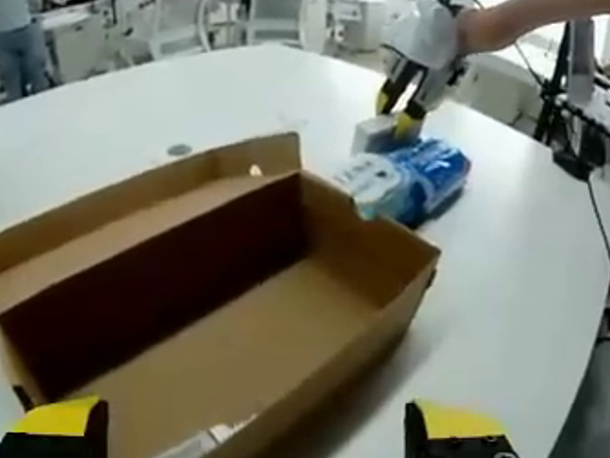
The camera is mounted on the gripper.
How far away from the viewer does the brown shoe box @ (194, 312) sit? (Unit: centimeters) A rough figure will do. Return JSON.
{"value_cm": 32}
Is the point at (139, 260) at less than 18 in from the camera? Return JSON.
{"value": true}
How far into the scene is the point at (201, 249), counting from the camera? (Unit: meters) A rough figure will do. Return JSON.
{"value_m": 0.31}
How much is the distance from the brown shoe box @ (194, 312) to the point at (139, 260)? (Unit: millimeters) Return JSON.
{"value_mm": 79}
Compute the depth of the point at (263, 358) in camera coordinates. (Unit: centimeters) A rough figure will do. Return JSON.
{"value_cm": 29}
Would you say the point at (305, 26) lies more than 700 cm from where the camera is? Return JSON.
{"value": false}
